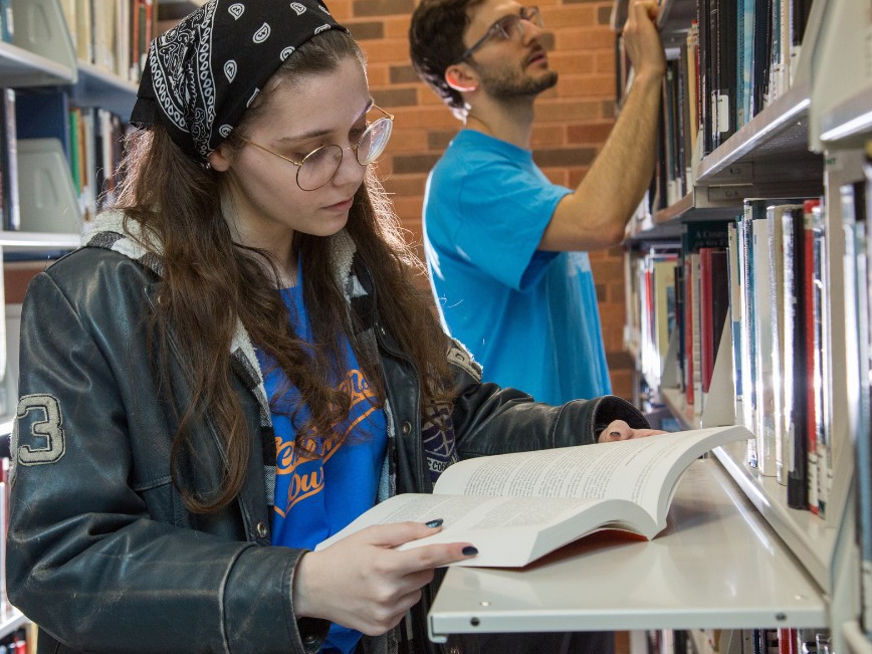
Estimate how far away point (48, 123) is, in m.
2.74
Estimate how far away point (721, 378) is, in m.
1.47
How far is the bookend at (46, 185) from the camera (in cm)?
270.9
